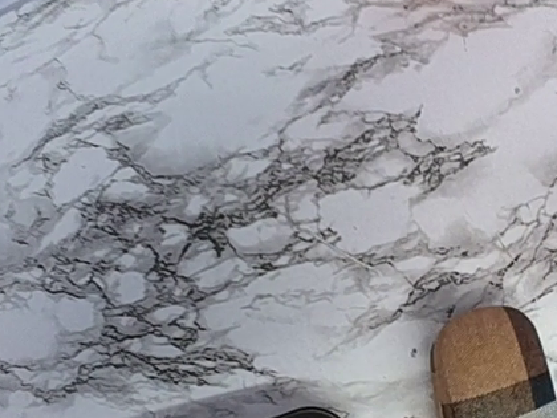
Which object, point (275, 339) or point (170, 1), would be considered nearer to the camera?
point (275, 339)

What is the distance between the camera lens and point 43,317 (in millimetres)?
276

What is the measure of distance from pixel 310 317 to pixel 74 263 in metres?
0.16

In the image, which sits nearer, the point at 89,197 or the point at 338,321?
the point at 338,321

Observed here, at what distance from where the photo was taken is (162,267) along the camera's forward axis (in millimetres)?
278

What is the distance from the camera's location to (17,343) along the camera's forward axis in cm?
27.1

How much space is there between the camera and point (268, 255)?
10.68 inches

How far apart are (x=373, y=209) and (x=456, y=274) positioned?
0.213ft

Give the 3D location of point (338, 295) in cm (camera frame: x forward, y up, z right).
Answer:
(25.7, -5.0, 3.5)

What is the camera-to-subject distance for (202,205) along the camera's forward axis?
0.29m

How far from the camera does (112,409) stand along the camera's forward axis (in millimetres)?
249

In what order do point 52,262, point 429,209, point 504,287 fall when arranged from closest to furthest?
point 504,287 < point 429,209 < point 52,262

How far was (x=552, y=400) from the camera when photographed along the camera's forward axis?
0.596ft

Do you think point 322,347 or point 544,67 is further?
point 544,67

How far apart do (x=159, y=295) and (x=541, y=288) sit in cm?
23.7

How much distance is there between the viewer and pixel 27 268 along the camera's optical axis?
0.954 feet

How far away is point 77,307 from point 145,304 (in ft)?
0.17

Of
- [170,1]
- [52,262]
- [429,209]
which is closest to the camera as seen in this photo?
[429,209]

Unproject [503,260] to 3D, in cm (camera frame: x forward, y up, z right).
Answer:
(25.0, -3.2, 13.7)

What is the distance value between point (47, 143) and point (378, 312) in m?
0.28

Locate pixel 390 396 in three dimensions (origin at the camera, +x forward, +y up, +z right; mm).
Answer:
(232, -105, 63)

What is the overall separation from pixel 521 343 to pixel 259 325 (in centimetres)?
14.7

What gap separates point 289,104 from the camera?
307 millimetres
